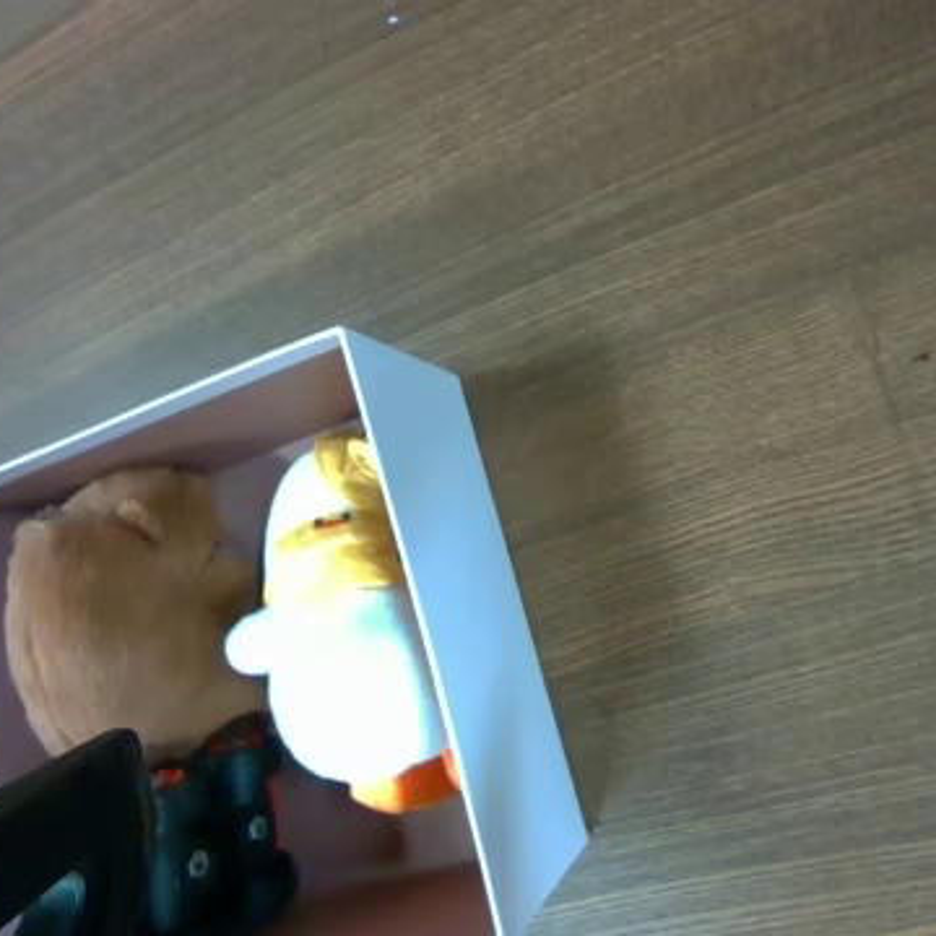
Q1. the brown plush less than 40 cm from the end effector fingertips
Reply YES or NO.
A1. YES

